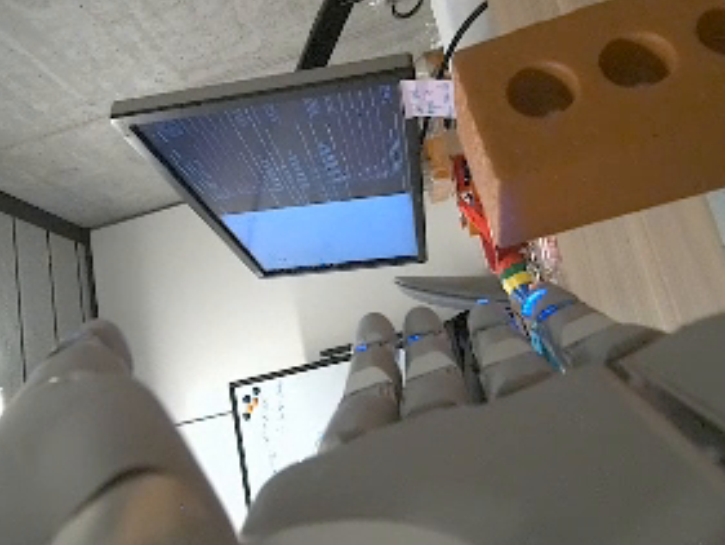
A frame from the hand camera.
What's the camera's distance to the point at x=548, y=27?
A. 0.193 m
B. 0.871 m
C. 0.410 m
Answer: A
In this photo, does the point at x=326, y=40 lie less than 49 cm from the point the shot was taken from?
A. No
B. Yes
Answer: A
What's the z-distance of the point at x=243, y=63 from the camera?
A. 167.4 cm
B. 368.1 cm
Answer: A
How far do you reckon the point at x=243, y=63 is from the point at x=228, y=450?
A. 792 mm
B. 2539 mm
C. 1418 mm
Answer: C
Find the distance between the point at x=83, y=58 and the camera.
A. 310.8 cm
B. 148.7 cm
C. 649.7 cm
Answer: B
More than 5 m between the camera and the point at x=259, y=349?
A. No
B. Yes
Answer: A
